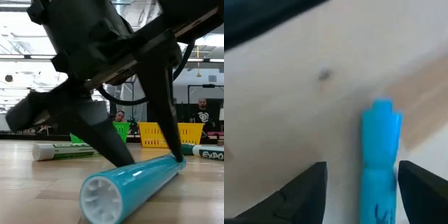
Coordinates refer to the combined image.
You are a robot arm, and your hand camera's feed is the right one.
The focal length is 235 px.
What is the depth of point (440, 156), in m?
0.128
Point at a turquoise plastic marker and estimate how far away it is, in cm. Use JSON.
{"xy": [379, 180], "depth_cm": 9.5}
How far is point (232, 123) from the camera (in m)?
0.081
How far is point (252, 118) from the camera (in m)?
0.083
